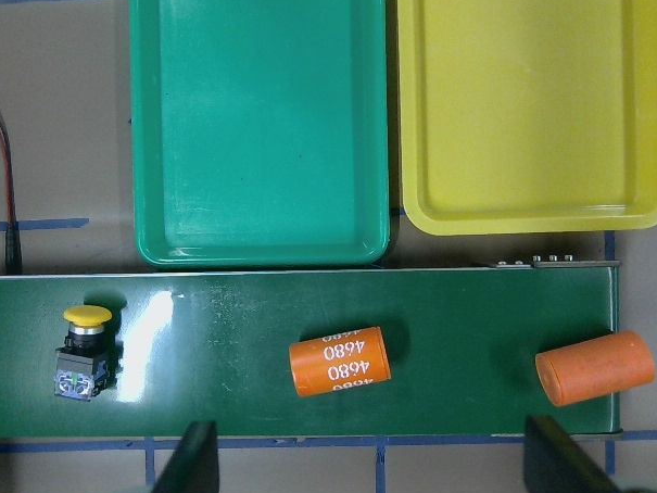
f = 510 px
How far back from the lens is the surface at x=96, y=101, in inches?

20.7 inches

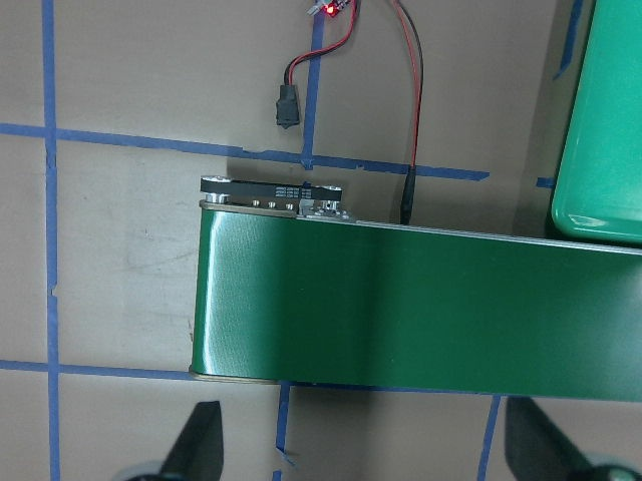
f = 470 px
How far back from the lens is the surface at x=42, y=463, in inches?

19.7 inches

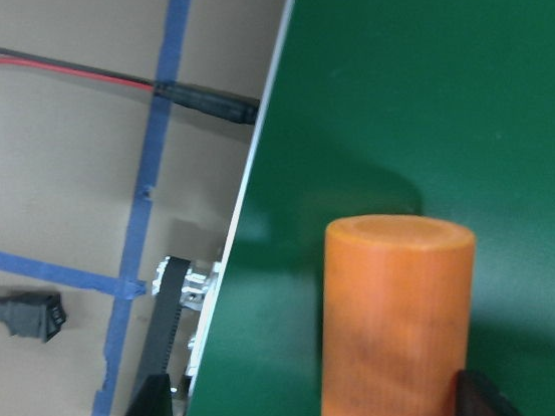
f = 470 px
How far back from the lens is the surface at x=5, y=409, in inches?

10.1 inches

